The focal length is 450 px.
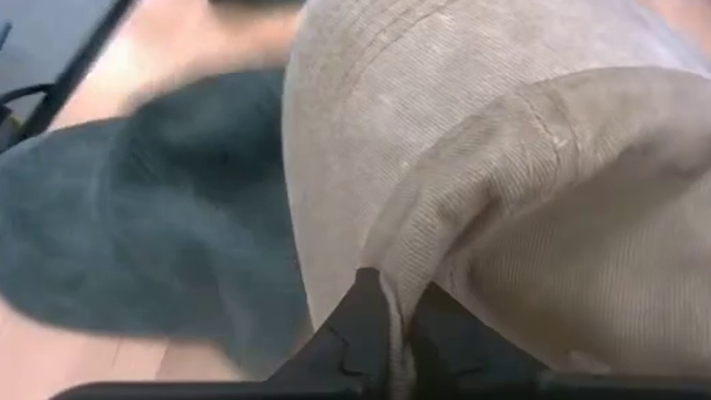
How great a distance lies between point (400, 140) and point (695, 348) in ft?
0.311

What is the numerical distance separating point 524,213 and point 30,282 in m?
0.259

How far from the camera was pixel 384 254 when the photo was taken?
98 mm

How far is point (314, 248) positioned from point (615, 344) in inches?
3.32

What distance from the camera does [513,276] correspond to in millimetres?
111

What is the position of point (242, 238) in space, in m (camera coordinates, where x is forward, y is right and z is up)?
(0.232, -0.059, -0.020)

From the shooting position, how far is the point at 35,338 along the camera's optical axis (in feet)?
0.764

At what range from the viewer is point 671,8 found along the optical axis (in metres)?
0.352

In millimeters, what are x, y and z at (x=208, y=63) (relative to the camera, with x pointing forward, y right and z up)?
(342, -112, 104)

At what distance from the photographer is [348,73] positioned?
0.125 metres

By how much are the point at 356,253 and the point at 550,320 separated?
0.054 metres

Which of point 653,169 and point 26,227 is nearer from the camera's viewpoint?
point 653,169

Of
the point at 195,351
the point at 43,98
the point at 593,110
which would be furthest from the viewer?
the point at 43,98

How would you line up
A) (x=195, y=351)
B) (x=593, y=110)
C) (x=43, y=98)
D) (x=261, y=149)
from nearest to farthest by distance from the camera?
(x=593, y=110) < (x=195, y=351) < (x=261, y=149) < (x=43, y=98)

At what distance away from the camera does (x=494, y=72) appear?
0.346 ft

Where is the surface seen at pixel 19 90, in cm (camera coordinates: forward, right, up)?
(31.1, -23.6, 7.7)

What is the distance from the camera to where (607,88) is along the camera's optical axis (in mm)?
99

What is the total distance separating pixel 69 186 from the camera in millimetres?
249

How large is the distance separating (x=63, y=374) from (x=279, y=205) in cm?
14.0

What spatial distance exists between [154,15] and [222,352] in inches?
11.71

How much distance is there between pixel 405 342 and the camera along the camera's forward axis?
0.276 ft

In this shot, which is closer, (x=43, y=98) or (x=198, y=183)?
(x=198, y=183)
